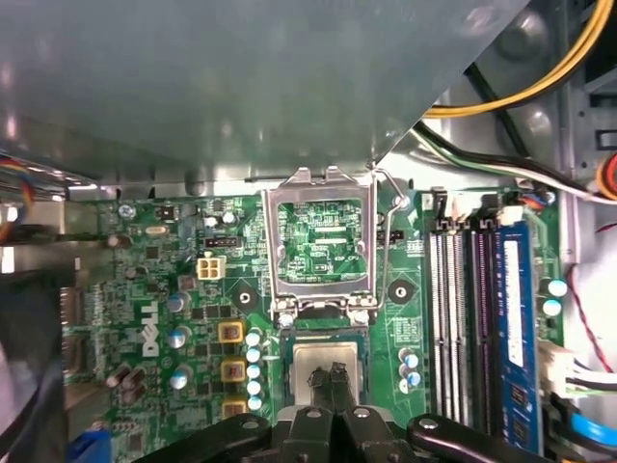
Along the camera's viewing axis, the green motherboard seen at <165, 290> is 18.4cm out.
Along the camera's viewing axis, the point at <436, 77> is 7.8cm out.
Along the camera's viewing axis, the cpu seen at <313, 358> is 17.8cm out.
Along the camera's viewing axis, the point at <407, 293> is 18.6cm out.
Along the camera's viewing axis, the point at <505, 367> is 17.4cm out.
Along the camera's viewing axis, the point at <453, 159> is 18.0cm out.
